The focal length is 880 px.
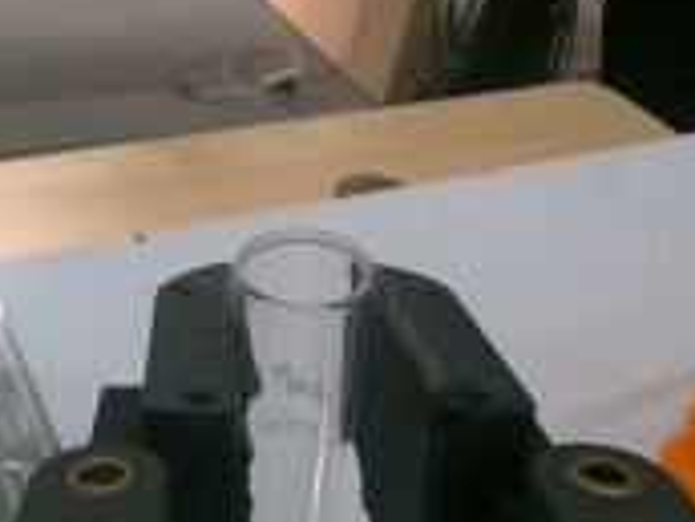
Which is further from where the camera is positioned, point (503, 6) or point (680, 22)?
point (503, 6)

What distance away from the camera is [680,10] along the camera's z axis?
1.371 metres

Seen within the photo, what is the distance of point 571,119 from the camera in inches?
24.04

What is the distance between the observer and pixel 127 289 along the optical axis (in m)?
0.351

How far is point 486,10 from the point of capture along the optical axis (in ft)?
5.062

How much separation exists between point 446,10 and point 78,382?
63.52 inches

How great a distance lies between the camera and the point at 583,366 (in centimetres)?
38.1

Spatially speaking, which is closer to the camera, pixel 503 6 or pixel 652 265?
pixel 652 265

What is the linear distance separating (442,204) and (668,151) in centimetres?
17.3

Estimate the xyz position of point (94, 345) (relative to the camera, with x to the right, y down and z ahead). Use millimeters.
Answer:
(-96, 32, 323)

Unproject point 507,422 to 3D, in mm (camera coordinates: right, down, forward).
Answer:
(14, 15, 81)

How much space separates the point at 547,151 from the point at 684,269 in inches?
5.36

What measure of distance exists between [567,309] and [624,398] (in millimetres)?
53

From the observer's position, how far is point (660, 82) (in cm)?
142.1

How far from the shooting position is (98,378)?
31.0 cm

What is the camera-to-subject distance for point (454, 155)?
54.0 cm
